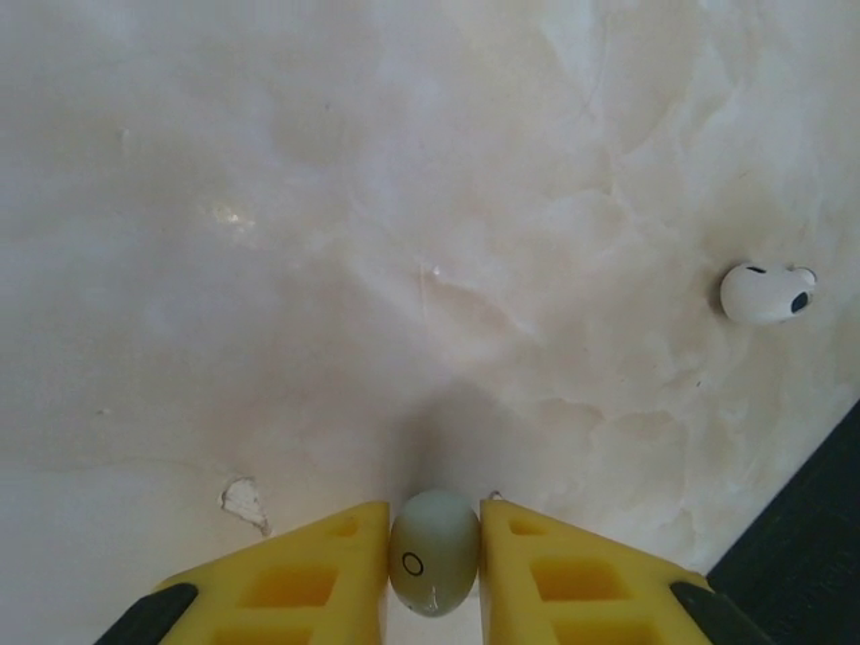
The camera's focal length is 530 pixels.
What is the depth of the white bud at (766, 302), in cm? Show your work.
Real span ≈ 1.2 cm
Edge pixels: (765, 323), (769, 266)
Apparent span = √((769 - 765)² + (323 - 266)²) = 57 px
Depth = focal length · real span / apparent span = 530 · 1.2 / 57 = 11.2 cm
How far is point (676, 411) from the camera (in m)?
0.127
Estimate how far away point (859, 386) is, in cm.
17.0
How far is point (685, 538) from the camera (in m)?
0.150
